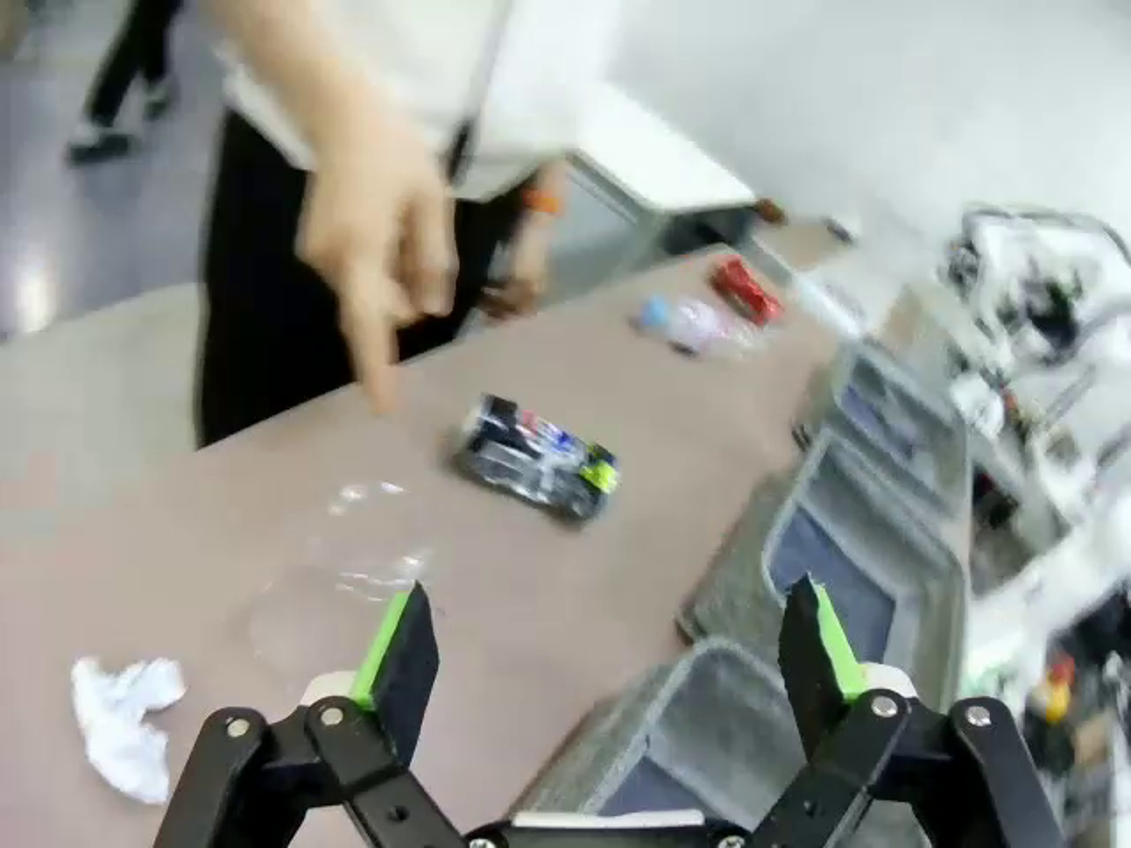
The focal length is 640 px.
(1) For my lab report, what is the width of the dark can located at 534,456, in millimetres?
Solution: 57 millimetres.
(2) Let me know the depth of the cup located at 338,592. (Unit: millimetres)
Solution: 340 millimetres.
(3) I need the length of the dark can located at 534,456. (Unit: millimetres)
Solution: 107 millimetres.
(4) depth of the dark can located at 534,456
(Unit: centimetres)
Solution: 43.9 centimetres.
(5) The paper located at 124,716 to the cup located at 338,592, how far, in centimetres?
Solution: 14.6 centimetres.
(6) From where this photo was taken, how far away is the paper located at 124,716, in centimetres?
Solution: 21.6 centimetres.
